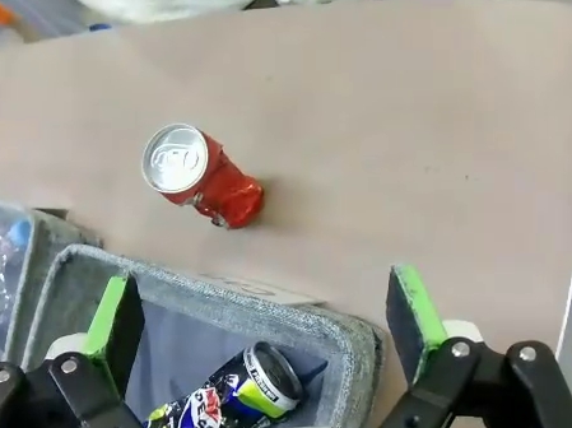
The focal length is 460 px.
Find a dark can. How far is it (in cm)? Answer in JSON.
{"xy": [256, 387], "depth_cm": 28.2}
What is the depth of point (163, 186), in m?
0.315
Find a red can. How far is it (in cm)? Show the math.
Location: (189, 167)
Edge pixels: (185, 204), (222, 149)
Size in the image = √((222 - 185)² + (204 - 149)²) = 66 px
Physical size ≈ 4.8 cm
Depth = focal length · physical size / size in the image = 460 · 4.8 / 66 = 33.5 cm
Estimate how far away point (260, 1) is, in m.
0.661
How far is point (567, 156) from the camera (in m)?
0.291
